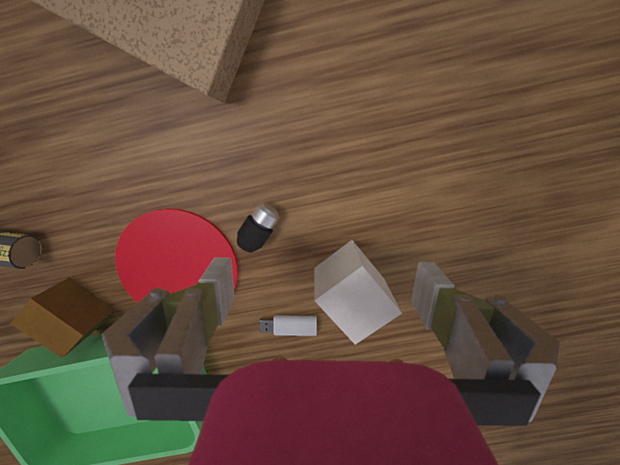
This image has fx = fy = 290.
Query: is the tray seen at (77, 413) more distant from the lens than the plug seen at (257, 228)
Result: yes
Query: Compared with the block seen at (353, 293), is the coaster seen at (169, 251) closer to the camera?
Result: no
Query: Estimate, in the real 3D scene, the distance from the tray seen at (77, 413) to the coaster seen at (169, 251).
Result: 204 millimeters
